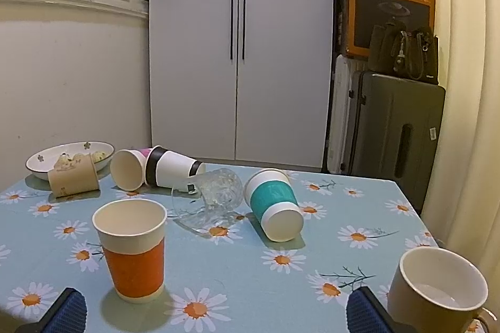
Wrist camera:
Carrying the teal-sleeved cup located at 269,193 to the orange-sleeved paper cup located at 122,246 means a horizontal move to the left in the frame.
The teal-sleeved cup located at 269,193 is the target; the vertical direction the tan cup located at 454,291 needs to travel in the image is up.
Left/right direction to push the teal-sleeved cup located at 269,193 to the tan cup located at 454,291: right.
The teal-sleeved cup located at 269,193 is the target; the vertical direction the orange-sleeved paper cup located at 122,246 needs to travel in the image is up.
The depth of the orange-sleeved paper cup located at 122,246 relative to the teal-sleeved cup located at 269,193, from the camera's perspective: closer.
